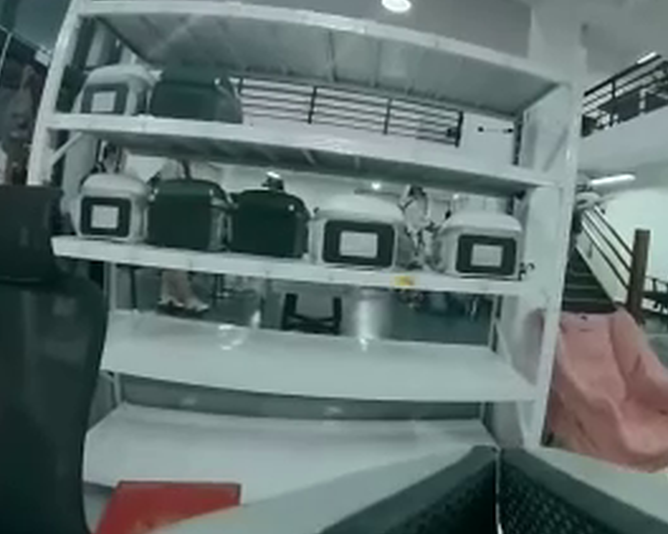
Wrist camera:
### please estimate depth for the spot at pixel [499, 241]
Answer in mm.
1285

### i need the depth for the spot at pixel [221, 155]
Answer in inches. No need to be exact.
71

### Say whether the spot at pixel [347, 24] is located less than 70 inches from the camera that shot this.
Yes.

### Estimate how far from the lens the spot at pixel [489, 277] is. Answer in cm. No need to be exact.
130

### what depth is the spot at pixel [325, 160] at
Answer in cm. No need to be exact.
158

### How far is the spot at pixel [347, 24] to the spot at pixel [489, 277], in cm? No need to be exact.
102

